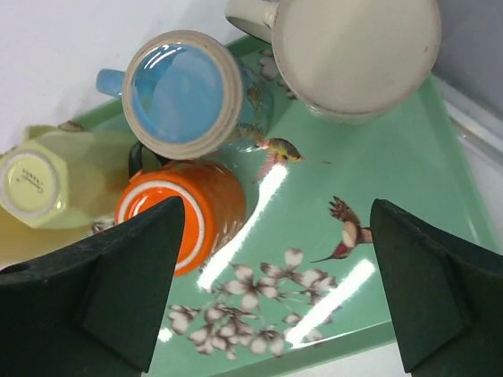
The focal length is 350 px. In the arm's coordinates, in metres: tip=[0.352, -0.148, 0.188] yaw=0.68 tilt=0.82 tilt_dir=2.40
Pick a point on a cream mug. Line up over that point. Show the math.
Cream mug: pixel (64, 180)
Spot straight below the gripper: (311, 170)
Offset right in the picture ≈ -0.165 m
Offset up in the picture ≈ 0.000 m
Picture right, in the arm's axes = (cos(yaw), sin(yaw)) = (cos(0.68), sin(0.68)) = (0.778, 0.629)
Picture up, in the arm's axes = (-sin(yaw), cos(yaw)) = (-0.629, 0.778)
Move = offset right * picture right + offset up * picture up = -0.165 * (0.778, 0.629) + 0.000 * (-0.629, 0.778) = (-0.128, -0.104) m
Target = tip + move = (0.352, -0.148) + (-0.128, -0.104) = (0.224, -0.252) m
Distance to move = sqrt((-0.128)^2 + (-0.104)^2) = 0.165 m
Already lined up (within 0.02 m)? 0.165 >= 0.02, so no
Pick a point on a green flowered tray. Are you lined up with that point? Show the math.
Green flowered tray: pixel (264, 310)
Spot straight below the gripper: (311, 170)
Offset right in the picture ≈ -0.044 m
Offset up in the picture ≈ -0.139 m
Picture right, in the arm's axes = (cos(yaw), sin(yaw)) = (cos(0.68), sin(0.68)) = (0.778, 0.629)
Picture up, in the arm's axes = (-sin(yaw), cos(yaw)) = (-0.629, 0.778)
Move = offset right * picture right + offset up * picture up = -0.044 * (0.778, 0.629) + (-0.139) * (-0.629, 0.778) = (0.053, -0.136) m
Target = tip + move = (0.352, -0.148) + (0.053, -0.136) = (0.405, -0.284) m
Distance to move = sqrt(0.053^2 + (-0.136)^2) = 0.146 m
Lined up (within 0.02 m)? 0.146 >= 0.02, so no
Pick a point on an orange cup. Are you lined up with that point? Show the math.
Orange cup: pixel (211, 193)
Spot straight below the gripper: (311, 170)
Offset right in the picture ≈ -0.071 m
Offset up in the picture ≈ -0.013 m
Picture right, in the arm's axes = (cos(yaw), sin(yaw)) = (cos(0.68), sin(0.68)) = (0.778, 0.629)
Picture up, in the arm's axes = (-sin(yaw), cos(yaw)) = (-0.629, 0.778)
Move = offset right * picture right + offset up * picture up = -0.071 * (0.778, 0.629) + (-0.013) * (-0.629, 0.778) = (-0.047, -0.055) m
Target = tip + move = (0.352, -0.148) + (-0.047, -0.055) = (0.305, -0.203) m
Distance to move = sqrt((-0.047)^2 + (-0.055)^2) = 0.072 m
Lined up (within 0.02 m)? 0.072 >= 0.02, so no
